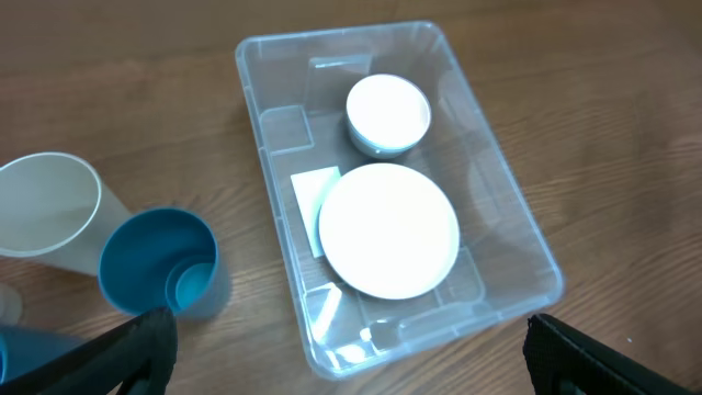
<question>Which way should you move, and how far in each direction, so you point directly at the container at (301, 67) (cm)? Reply in plain English.</question>
<answer>The gripper is lined up with the container at (301, 67) once it moves 7 cm left and 2 cm up.</answer>
<question>How far is the container at (301, 67) beyond where the jaws currently end, along the gripper axis (cm)? Reply in plain English.</question>
<answer>Looking down the gripper's axis, the fingertips are behind the container at (301, 67) by 43 cm.</answer>
